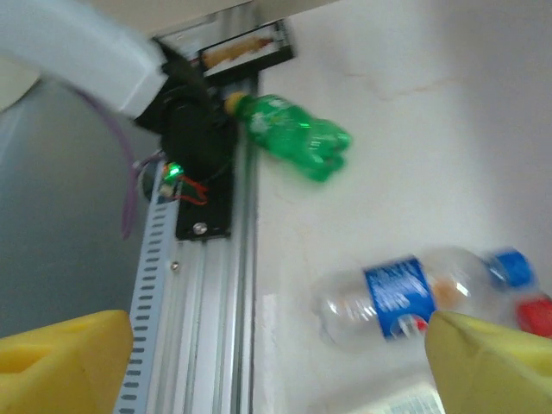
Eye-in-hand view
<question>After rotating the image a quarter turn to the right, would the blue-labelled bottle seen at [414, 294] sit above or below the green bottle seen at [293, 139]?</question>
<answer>below</answer>
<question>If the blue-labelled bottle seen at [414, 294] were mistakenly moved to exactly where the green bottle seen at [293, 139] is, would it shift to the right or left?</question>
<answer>left</answer>
